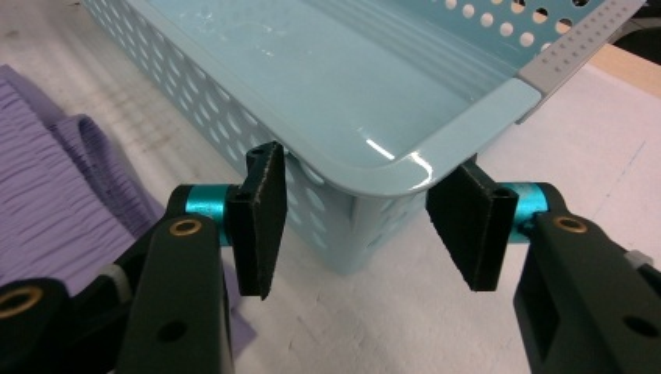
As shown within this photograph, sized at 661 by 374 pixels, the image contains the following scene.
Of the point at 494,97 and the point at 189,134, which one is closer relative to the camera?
the point at 494,97

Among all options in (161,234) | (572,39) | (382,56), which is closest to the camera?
(161,234)

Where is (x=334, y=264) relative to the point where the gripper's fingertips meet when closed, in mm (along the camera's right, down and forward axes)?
(-7, 27, 34)

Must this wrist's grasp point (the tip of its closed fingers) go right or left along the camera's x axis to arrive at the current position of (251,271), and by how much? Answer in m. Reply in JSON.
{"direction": "left", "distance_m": 0.027}

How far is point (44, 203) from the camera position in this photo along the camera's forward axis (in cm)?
12.6

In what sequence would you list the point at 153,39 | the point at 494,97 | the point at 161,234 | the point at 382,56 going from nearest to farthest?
the point at 161,234, the point at 494,97, the point at 153,39, the point at 382,56

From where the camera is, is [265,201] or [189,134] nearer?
[265,201]

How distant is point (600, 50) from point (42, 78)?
417mm

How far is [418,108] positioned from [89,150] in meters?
0.174

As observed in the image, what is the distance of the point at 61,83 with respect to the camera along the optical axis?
0.214 metres

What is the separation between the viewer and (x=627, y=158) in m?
0.194

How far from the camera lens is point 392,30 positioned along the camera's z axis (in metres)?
0.247

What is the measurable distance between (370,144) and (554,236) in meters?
0.124

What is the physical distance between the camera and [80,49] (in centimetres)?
23.6

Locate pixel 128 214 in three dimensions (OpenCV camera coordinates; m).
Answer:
(-0.091, 0.013, 0.153)

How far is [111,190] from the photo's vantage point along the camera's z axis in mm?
156

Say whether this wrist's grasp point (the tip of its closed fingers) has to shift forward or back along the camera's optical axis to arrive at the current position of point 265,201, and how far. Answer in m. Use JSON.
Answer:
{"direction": "back", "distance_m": 0.033}

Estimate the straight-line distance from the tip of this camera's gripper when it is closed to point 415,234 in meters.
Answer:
0.061

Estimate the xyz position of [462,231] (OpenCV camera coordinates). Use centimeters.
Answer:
(3.4, 1.1, 8.6)

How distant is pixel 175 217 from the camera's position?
0.075 metres

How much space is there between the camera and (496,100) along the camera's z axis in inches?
3.87

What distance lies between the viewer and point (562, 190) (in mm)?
179

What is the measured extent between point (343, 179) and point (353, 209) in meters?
0.013

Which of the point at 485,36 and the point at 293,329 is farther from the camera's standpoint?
the point at 485,36

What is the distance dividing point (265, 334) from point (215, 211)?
7.9cm

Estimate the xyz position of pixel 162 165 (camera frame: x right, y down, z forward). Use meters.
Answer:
(-0.088, -0.011, 0.178)
